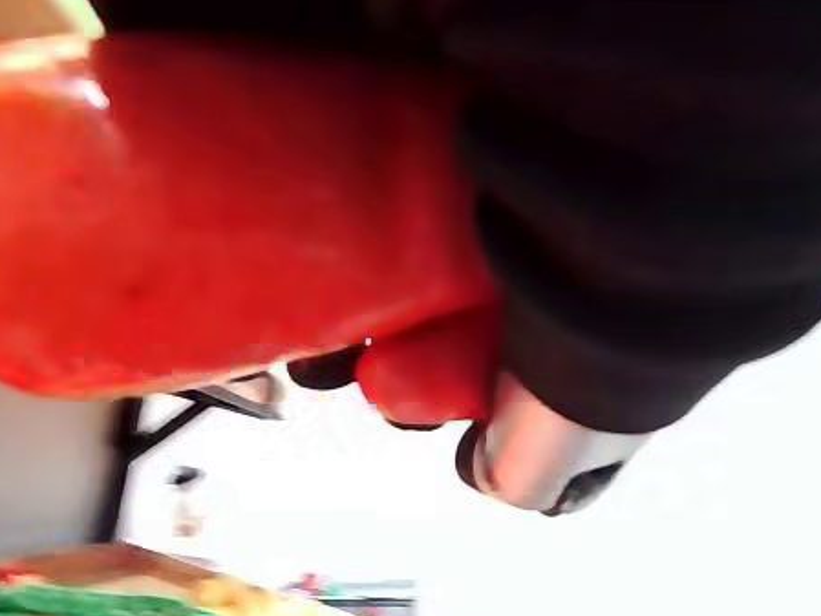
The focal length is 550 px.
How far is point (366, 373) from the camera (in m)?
0.101
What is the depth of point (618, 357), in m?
0.064
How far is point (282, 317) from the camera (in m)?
0.079
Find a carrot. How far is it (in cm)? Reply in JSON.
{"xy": [158, 211], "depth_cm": 6.9}
